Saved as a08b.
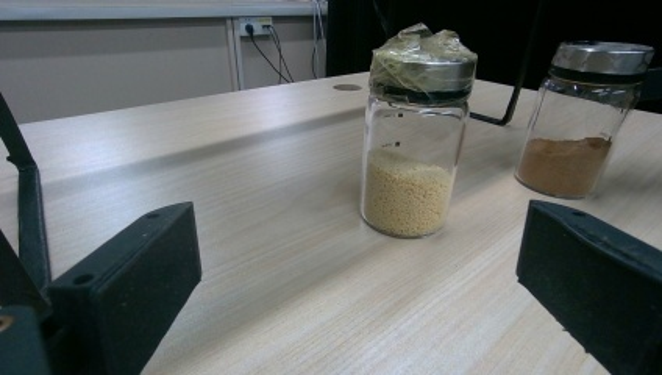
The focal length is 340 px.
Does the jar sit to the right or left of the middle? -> right
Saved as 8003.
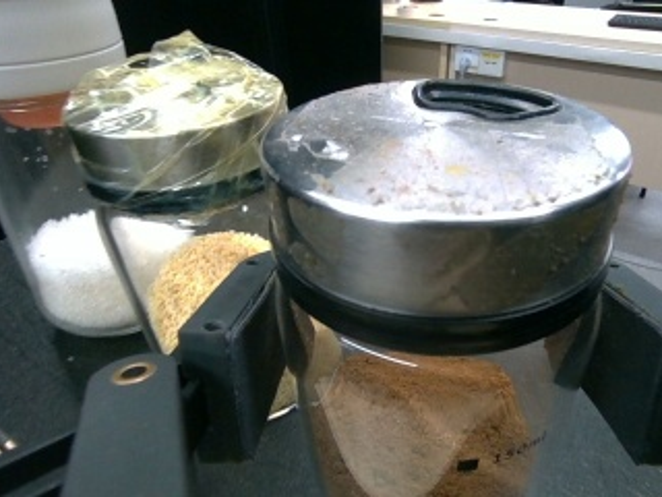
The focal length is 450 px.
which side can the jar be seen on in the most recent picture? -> left
